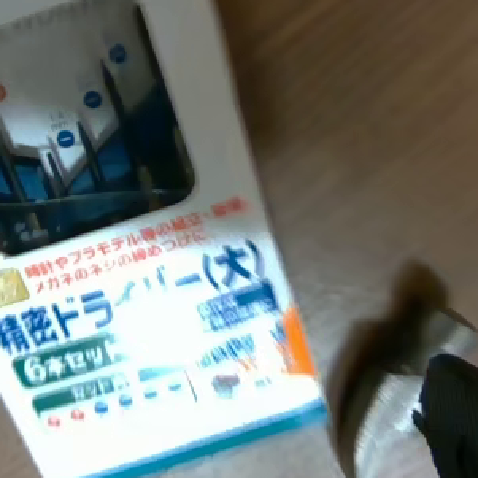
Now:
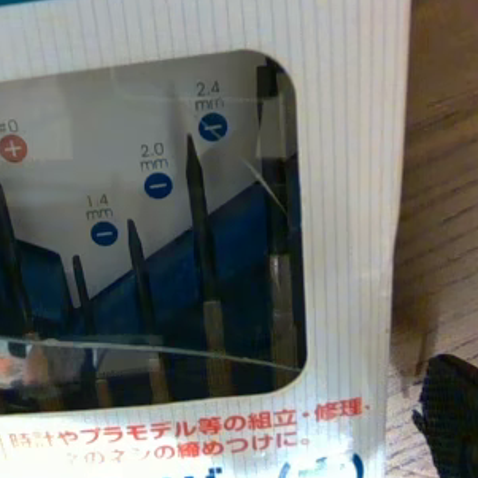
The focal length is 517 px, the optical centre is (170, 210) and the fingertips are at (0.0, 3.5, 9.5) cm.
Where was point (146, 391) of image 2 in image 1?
[105, 221]
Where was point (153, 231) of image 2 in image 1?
[95, 130]
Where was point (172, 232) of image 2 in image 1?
[108, 129]
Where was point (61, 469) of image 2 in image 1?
[62, 287]
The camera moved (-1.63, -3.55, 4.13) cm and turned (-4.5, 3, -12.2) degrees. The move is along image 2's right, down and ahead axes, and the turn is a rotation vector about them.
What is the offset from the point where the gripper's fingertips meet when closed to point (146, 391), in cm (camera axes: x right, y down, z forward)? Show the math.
Match in image 1: (105, 221)
Lens distortion: small
Corrected for the turn = (105, 221) rotated by (4.5, -3, 12.2) degrees = (81, 164)
Disparity in y = 164 - 391 = -227 px
Pixels from centre = 164 - 210 = -46 px
Depth = (focal length × move down - pixels from centre × move ahead) / disparity = (517 × (-3.55) - (-46) × 4.13) / (-227) = (-1835.35 - (-189.98)) / (-227) = -1645.37 / (-227) = 7.2 cm
Right of the camera = (x - centre x) × depth / focal length = (146 - 170) × 7.2 / 517 = -0.3 cm
Down from the camera = (y - centre y) × depth / focal length = (391 - 210) × 7.2 / 517 = 2.5 cm
From the fingertips = (right, down, depth) - fingertips = (-0.3, 2.5, 7.2) - (0.0, 3.5, 9.5) = (-0.3, -1.0, -2.3) cm
Between the fingers? maybe
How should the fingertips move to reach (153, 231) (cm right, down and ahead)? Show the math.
Match in image 1: (95, 130)
Lens distortion: small
Corrected for the turn = (95, 130) rotated by (4.5, -3, 12.2) degrees = (89, 70)
Disparity in y = 70 - 231 = -161 px
Pixels from centre = 70 - 210 = -140 px
Depth = (focal length × move down - pixels from centre × move ahead) / disparity = (517 × (-3.55) - (-140) × 4.13) / (-161) = (-1835.35 - (-578.2)) / (-161) = -1257.15 / (-161) = 7.8 cm
Right of the camera = (x - centre x) × depth / focal length = (153 - 170) × 7.8 / 517 = -0.3 cm
Down from the camera = (y - centre y) × depth / focal length = (231 - 210) × 7.8 / 517 = 0.3 cm
From the fingertips = (right, down, depth) - fingertips = (-0.3, 0.3, 7.8) - (0.0, 3.5, 9.5) = (-0.3, -3.2, -1.7) cm
Between the fingers? no
